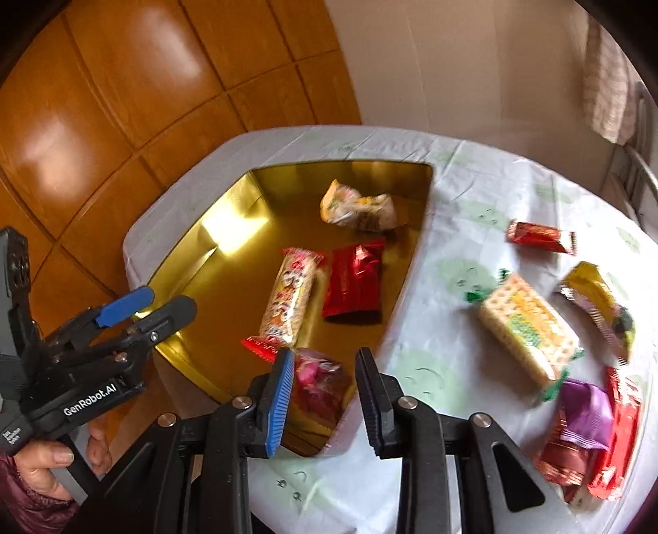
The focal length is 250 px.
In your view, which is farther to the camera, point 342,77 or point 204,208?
point 342,77

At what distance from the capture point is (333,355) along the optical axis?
0.197 m

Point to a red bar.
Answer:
(541, 237)

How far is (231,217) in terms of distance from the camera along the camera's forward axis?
0.347 metres

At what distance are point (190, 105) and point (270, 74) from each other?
377 mm

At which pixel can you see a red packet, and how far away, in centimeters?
(356, 279), 21.0 centimeters

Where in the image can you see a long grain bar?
(290, 296)

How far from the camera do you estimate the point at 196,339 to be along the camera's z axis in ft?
0.822

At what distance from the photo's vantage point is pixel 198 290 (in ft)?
0.970

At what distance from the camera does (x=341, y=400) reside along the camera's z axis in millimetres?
152

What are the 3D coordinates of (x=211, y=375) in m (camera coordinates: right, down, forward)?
(-0.108, 0.086, 0.218)

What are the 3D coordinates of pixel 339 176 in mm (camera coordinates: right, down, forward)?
(21, -139, 295)

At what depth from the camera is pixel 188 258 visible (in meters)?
0.304

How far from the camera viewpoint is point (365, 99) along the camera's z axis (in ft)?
3.753

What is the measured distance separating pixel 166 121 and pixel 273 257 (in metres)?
0.729

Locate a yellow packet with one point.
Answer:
(601,304)

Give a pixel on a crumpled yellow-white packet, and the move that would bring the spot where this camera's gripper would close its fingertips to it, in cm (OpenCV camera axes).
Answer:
(362, 208), offset (3.7, -11.3, 10.6)

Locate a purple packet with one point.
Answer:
[586, 413]

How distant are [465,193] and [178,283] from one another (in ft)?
1.259

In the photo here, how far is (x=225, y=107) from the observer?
701 mm

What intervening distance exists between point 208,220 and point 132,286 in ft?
0.785

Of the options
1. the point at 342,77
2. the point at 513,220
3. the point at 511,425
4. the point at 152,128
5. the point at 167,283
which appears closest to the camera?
the point at 511,425

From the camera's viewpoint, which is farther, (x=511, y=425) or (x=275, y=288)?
(x=275, y=288)
